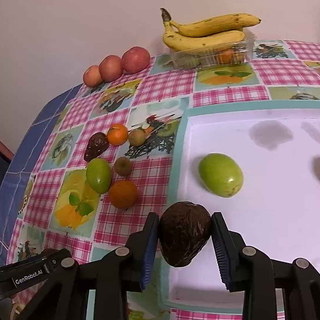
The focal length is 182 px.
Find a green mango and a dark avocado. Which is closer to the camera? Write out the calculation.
Green mango: pixel (221, 175), depth ~ 16.7 cm
Dark avocado: pixel (184, 238), depth ~ 10.2 cm
Depths: 10.2 < 16.7
Closer: dark avocado
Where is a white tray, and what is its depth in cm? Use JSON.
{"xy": [287, 219], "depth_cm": 15.7}
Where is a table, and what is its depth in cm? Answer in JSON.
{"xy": [222, 95], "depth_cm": 27.0}
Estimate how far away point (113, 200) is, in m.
0.204
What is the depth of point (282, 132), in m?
0.209
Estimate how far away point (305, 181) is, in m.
0.169
